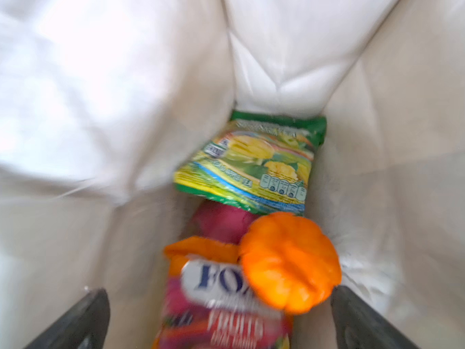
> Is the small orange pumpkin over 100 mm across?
No.
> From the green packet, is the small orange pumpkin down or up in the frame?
Down.
